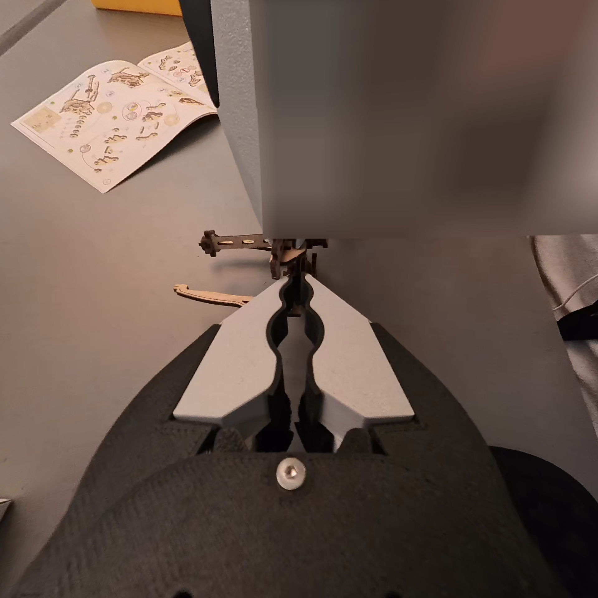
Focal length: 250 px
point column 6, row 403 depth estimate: 0.148 m
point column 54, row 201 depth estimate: 0.212 m
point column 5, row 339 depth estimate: 0.163 m
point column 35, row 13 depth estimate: 0.337 m
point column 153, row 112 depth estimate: 0.250 m
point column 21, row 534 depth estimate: 0.125 m
